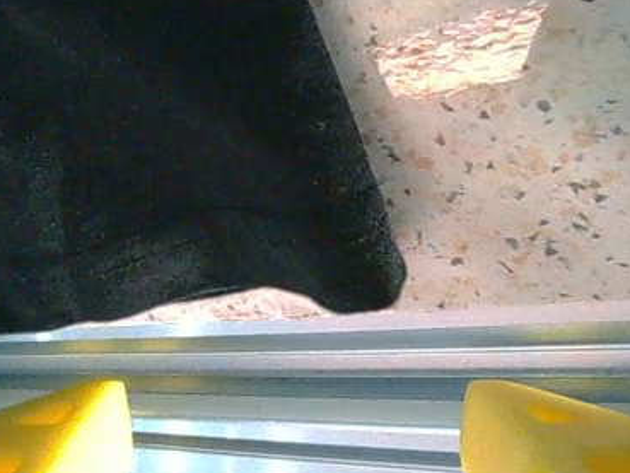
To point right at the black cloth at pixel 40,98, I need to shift 58mm left and 18mm up.
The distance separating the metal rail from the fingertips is 113mm.
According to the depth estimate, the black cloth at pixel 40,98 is 152mm from the camera.
